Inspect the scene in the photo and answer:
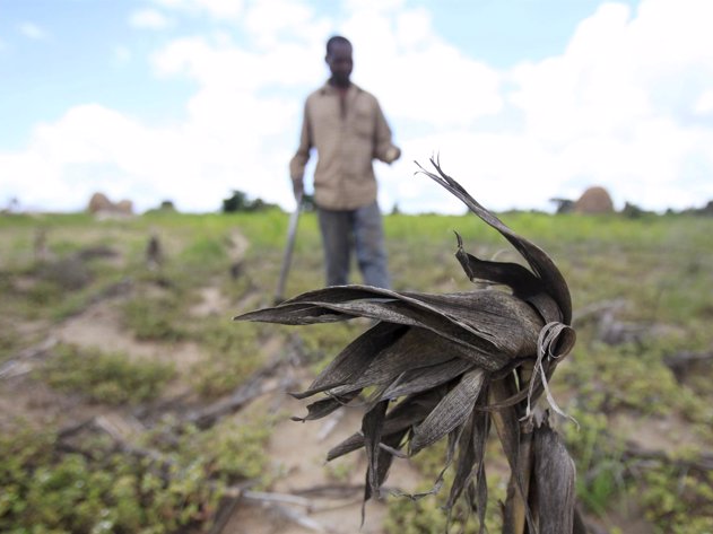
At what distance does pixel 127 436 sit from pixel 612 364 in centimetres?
306

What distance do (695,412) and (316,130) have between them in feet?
9.80

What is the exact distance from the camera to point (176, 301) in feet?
15.7

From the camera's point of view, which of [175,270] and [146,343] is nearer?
[146,343]

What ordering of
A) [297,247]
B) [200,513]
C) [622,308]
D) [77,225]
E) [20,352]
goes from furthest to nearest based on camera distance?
1. [77,225]
2. [297,247]
3. [622,308]
4. [20,352]
5. [200,513]

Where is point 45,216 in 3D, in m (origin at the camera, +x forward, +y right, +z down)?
(12.73, -8.95, -1.47)

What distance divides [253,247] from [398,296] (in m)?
7.58

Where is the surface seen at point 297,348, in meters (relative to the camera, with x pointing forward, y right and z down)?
(3.38, -0.44, 0.61)

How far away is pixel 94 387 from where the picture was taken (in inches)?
118

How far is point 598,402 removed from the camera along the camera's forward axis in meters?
2.60

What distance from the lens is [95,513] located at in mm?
1800

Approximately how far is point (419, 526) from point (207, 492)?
918 millimetres

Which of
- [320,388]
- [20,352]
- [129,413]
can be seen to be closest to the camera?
[320,388]

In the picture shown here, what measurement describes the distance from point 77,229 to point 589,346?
11.2 metres

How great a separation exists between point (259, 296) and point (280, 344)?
141 centimetres

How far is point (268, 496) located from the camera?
198 cm

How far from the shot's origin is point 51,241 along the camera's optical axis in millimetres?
8325

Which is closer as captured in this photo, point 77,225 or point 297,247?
point 297,247

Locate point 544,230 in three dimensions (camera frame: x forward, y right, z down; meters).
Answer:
(9.32, 3.83, -0.74)

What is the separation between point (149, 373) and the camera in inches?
124

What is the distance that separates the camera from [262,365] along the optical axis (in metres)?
3.32

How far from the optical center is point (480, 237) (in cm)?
874
